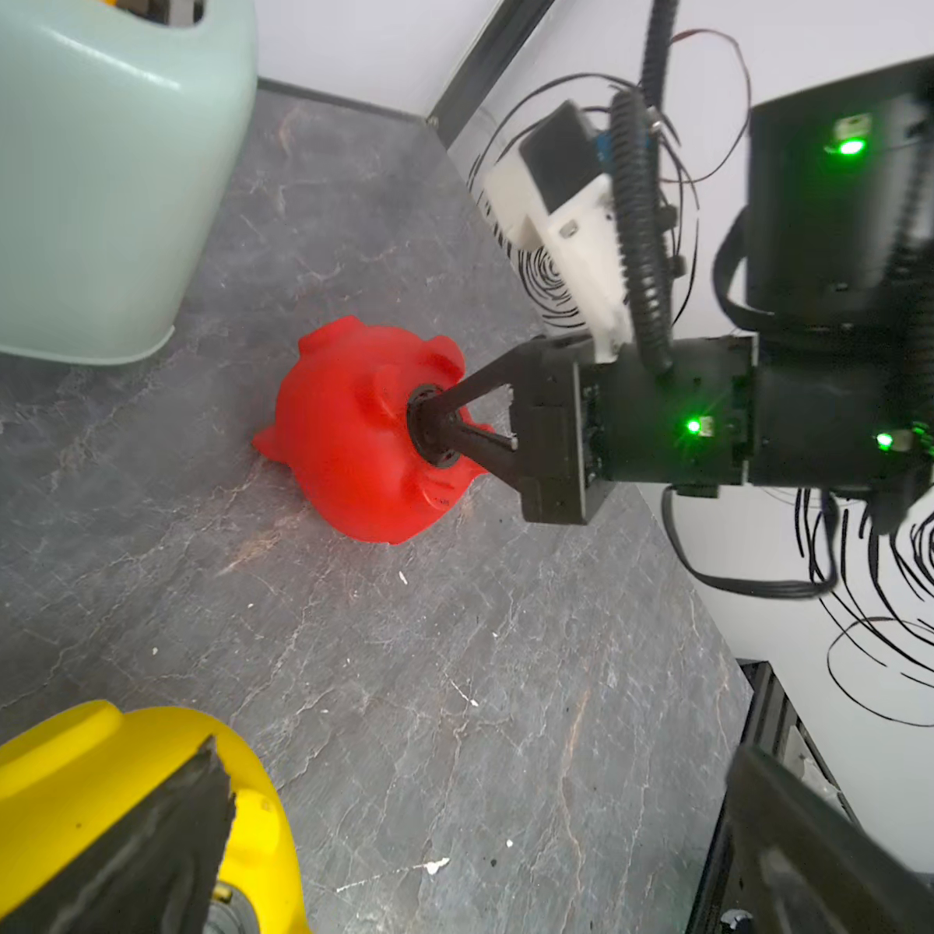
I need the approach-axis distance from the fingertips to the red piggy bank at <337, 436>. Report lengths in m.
0.175 m
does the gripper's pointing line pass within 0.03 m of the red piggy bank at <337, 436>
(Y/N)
N
